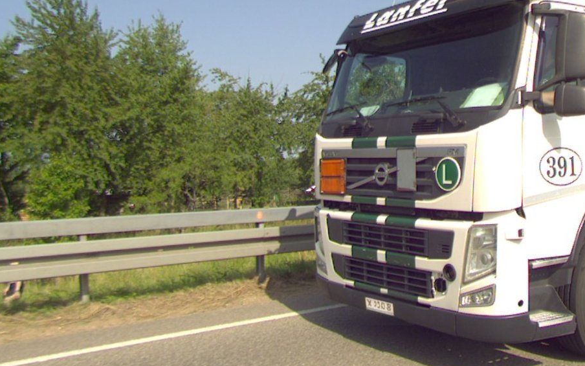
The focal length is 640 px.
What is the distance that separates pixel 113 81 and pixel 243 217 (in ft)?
99.8

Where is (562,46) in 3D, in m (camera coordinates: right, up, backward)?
(2.07, 1.01, -4.68)

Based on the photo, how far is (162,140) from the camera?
36056 mm

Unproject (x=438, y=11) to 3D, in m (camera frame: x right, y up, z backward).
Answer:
(1.22, 1.38, -5.22)

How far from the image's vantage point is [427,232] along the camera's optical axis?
5.08 meters

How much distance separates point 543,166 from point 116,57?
32.3m

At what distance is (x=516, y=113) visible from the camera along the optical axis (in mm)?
4267

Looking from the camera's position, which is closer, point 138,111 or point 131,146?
point 138,111

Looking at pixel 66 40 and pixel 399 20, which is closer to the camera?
pixel 399 20

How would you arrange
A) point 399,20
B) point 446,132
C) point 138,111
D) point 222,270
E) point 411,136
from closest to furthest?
point 446,132, point 411,136, point 399,20, point 222,270, point 138,111

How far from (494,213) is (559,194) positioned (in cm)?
49

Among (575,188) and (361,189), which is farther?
(361,189)

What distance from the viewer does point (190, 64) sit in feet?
114

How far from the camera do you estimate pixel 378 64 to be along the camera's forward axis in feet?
20.0

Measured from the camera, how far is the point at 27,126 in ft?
127

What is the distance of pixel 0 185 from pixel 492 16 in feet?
123

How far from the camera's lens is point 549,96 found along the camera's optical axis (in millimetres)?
4154

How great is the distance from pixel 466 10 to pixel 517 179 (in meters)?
1.50

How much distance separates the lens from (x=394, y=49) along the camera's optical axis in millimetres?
5821

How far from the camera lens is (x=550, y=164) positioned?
4.20m

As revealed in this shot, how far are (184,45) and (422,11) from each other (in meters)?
33.8

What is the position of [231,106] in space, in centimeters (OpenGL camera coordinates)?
(-374, 469, -4199)

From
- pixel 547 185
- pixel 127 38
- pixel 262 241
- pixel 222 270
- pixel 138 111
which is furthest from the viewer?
pixel 127 38
